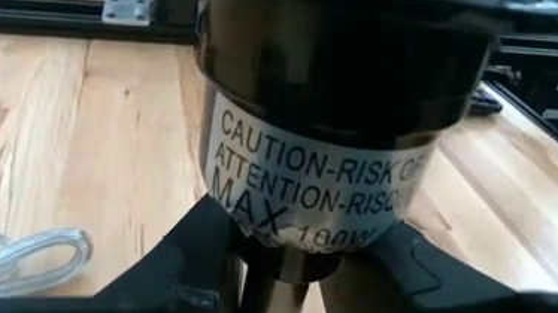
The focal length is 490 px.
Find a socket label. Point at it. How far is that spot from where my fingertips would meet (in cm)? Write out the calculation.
Where the fingertips would meet: pixel (285, 198), depth: about 11.0 cm
Socket label: pixel (315, 194), depth: about 6.5 cm
Forward = object depth - fingertip depth = 6.5 - 11.0 = -4.5 cm
Right of the fingertips: about 0.0 cm
Down from the fingertips: about -0.8 cm
Total distance = sqrt(forward^2 + right^2 + down^2) = sqrt((-4.5)^2 + 0.0^2 + (-0.8)^2) = 4.6 cm
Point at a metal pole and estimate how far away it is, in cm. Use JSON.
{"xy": [272, 298], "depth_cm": 8.0}
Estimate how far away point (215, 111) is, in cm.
6.9
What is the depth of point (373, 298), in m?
0.068
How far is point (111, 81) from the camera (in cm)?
36.9
